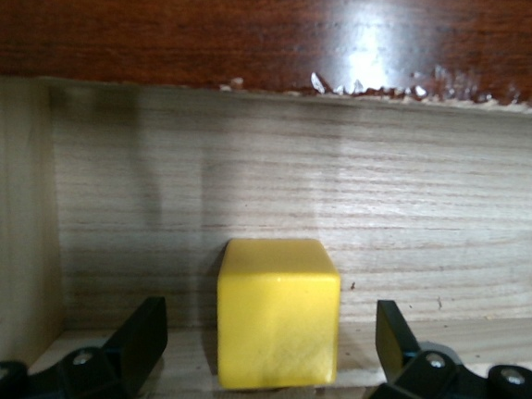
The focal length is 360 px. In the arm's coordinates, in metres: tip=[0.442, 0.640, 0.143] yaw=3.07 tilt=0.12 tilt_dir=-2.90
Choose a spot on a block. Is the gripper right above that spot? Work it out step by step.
Block: at (278, 310)
Where the gripper would land: (274, 308)
Gap right in the image ≈ 0.000 m
Gap up in the image ≈ 0.009 m
Image right, in the arm's axes = (cos(yaw), sin(yaw)) = (cos(3.07), sin(3.07)) = (-0.997, 0.072)
Image up, in the arm's axes = (-sin(yaw), cos(yaw)) = (-0.072, -0.997)
Move = gap right · image right + gap up · image up = 0.000 · (-0.997, 0.072) + 0.009 · (-0.072, -0.997) = (-0.001, -0.009) m
Goal = tip + move = (0.442, 0.640) + (-0.001, -0.009) = (0.441, 0.631) m
Distance to move = √((-0.001)² + (-0.009)²) = 0.009 m
Lined up (within 0.02 m)? 0.009 < 0.02, so yes
